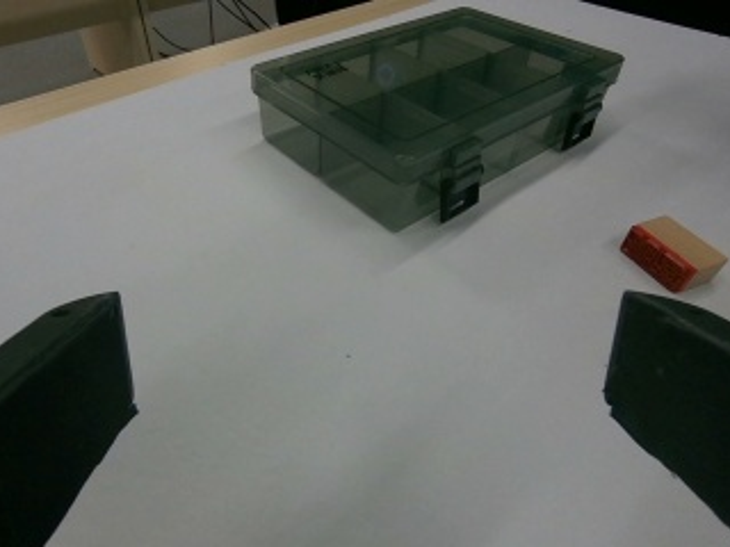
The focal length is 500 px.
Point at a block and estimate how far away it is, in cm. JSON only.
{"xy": [674, 251], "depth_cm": 23.0}
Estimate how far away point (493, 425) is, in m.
0.184
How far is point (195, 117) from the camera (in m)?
0.350
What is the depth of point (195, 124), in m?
0.343
